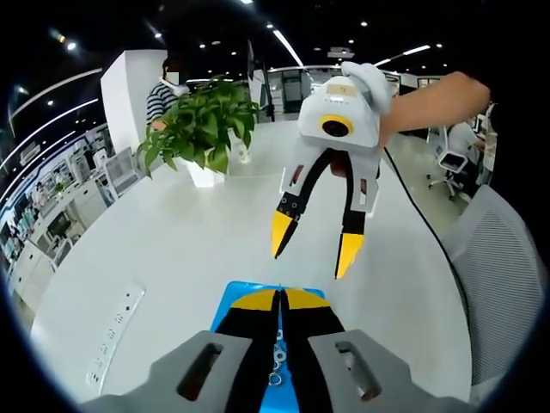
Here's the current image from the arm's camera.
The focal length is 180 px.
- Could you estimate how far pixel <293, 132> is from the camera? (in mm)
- I'd estimate 1073mm.
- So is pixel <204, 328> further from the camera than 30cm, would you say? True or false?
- false
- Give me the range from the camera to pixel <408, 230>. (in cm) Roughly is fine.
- Its depth is about 31cm.
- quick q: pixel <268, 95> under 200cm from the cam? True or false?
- true
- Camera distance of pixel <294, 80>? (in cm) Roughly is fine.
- Somewhere near 481cm.
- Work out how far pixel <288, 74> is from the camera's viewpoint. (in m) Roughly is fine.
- 4.69m from the camera.
